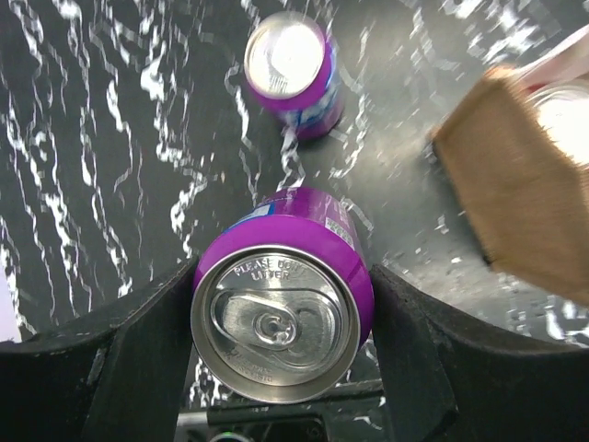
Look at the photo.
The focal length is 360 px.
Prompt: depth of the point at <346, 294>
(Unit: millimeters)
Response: 109

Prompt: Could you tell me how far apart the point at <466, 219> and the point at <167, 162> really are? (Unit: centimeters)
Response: 30

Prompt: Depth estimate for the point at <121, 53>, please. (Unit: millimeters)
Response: 393

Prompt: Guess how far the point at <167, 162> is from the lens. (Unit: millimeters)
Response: 386

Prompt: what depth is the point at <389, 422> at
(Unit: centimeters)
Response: 9

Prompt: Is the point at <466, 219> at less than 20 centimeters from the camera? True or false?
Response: false

